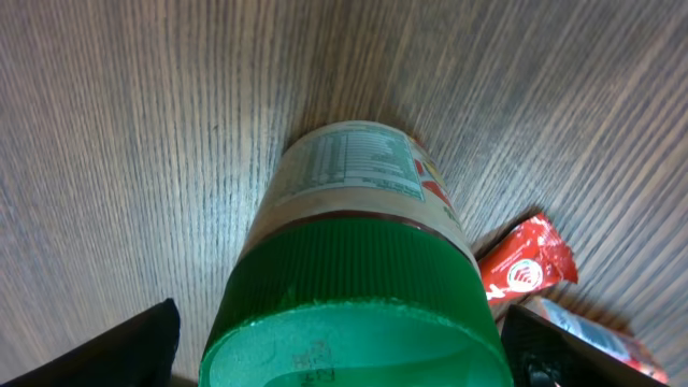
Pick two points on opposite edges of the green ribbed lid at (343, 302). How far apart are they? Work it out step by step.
Physical size ≈ 5.5 cm
Edge pixels: (221, 302), (486, 302)
Size in the image = 486 − 221 = 265 px
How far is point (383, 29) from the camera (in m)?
0.11
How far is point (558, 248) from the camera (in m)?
0.14
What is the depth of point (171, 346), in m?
0.09
